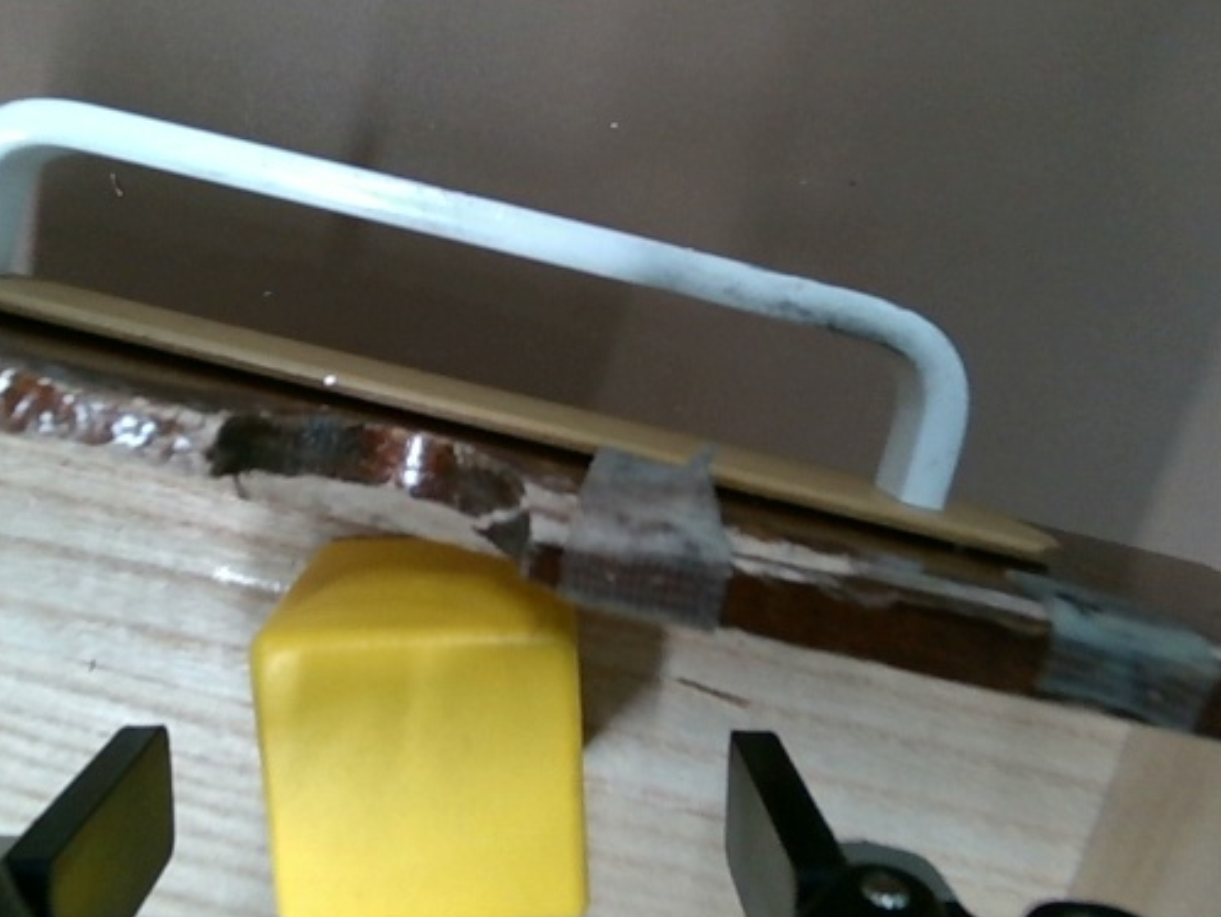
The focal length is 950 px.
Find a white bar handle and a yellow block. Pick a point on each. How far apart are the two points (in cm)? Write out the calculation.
White bar handle: at (1, 153), depth ≈ 14.8 cm
Yellow block: at (413, 668), depth ≈ 14.1 cm
Difference in the image plane ≈ 10.2 cm
Depth difference = 14.8 − 14.1 = 0.7 cm
Distance = √(difference in the image plane² + depth difference²) = √(10.2² + 0.7²) = 10.2 cm
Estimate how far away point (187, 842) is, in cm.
20.2
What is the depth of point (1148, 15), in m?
0.267
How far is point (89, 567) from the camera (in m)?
0.191
